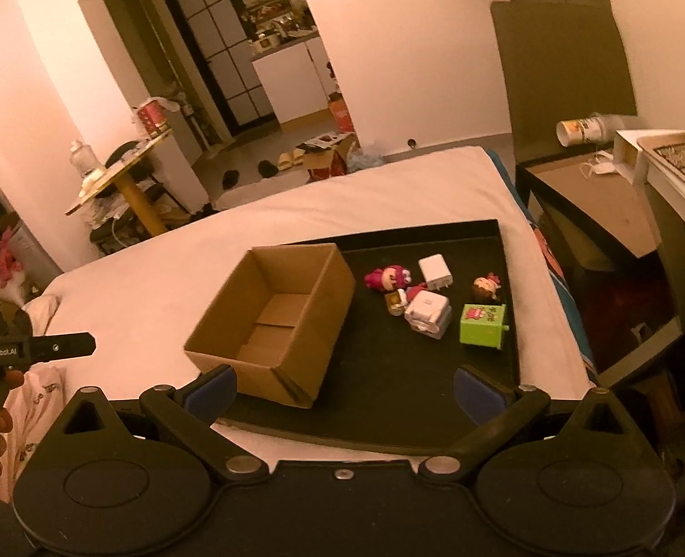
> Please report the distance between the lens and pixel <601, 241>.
around 417 mm
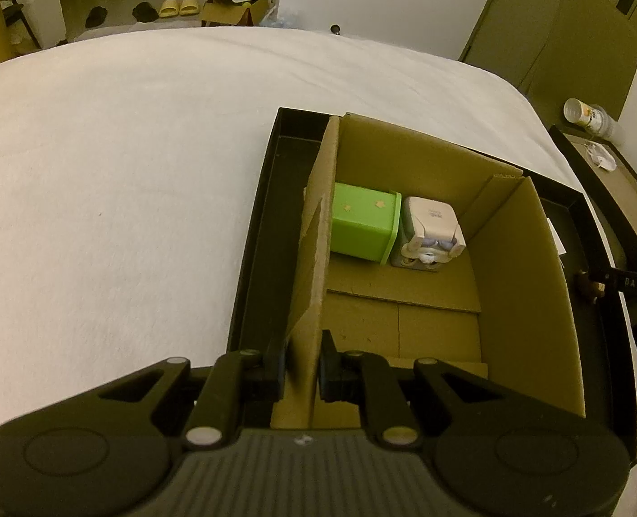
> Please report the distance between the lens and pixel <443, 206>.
around 245 mm
